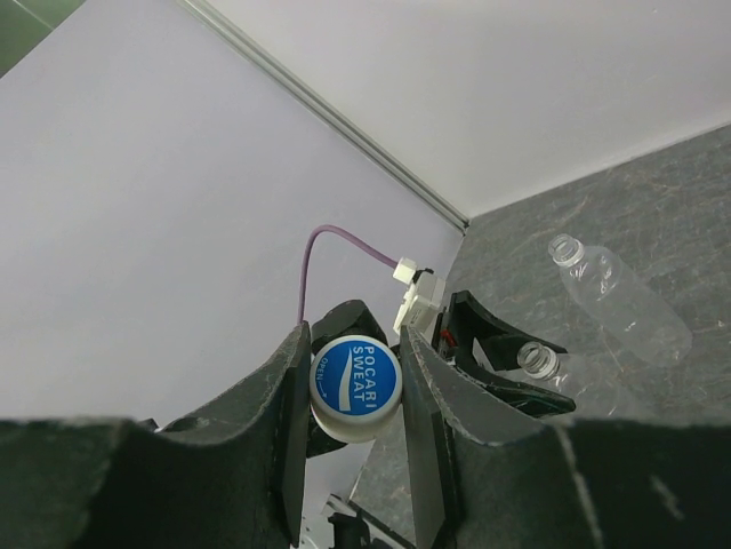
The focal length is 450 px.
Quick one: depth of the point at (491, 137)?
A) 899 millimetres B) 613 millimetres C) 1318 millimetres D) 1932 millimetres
A
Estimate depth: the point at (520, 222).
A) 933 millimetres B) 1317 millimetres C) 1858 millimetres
A
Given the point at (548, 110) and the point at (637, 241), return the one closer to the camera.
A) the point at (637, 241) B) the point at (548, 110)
A
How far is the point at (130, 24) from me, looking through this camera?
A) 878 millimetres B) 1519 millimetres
A
